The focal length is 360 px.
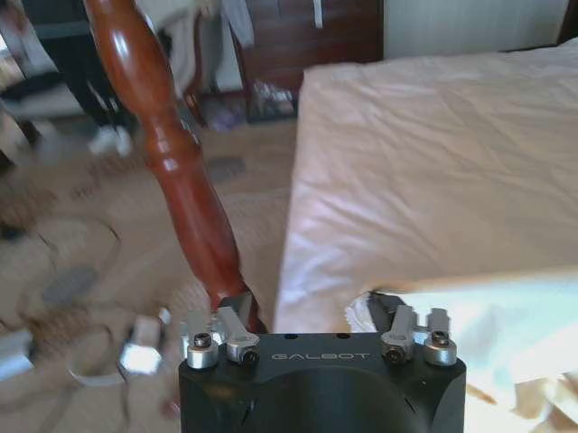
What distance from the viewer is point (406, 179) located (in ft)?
2.432

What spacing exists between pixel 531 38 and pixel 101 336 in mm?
3888

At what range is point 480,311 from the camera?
1.530 feet

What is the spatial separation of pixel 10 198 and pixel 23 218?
377 millimetres

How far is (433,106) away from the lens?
3.441ft

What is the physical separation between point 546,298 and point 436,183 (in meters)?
0.308

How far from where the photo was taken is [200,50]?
8.328 ft

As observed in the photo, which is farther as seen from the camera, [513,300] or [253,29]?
[253,29]

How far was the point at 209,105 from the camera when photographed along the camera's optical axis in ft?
10.312

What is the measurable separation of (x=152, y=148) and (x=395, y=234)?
419mm

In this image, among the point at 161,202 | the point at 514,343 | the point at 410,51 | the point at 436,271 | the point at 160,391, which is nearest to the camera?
the point at 514,343

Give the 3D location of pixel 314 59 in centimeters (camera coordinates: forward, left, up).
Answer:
(279.7, -18.7, 128.5)

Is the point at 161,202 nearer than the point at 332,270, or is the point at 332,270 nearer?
the point at 332,270

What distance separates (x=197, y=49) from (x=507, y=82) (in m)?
2.086

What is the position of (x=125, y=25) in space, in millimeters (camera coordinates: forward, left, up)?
(420, 197, 234)

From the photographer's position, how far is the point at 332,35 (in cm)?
269.7

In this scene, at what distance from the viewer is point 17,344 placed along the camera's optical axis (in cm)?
132.2

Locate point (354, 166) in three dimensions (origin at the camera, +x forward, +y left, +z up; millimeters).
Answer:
(820, -146, 127)

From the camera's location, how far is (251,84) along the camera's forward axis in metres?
2.930

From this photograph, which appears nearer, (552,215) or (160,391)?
(552,215)

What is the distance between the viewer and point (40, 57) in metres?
3.019

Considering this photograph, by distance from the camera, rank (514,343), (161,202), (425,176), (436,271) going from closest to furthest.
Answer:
(514,343) < (436,271) < (425,176) < (161,202)

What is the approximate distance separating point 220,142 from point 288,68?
84.7 cm
